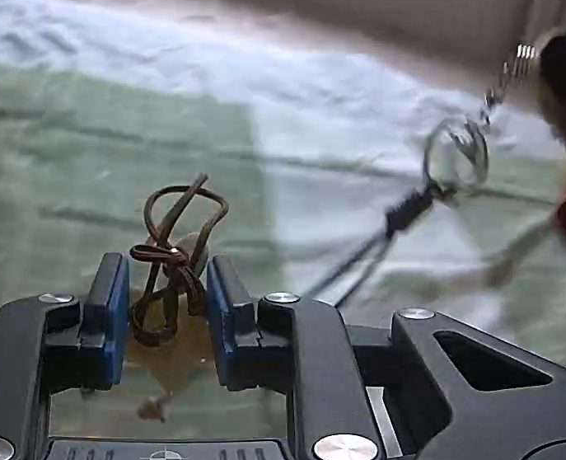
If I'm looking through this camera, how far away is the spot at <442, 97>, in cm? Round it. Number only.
134
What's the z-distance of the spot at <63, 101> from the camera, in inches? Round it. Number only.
34
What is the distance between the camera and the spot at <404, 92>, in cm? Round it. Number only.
129
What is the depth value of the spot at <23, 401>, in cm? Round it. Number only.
7
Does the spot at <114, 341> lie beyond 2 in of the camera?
Yep
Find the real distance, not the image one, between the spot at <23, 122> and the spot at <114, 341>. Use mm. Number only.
792
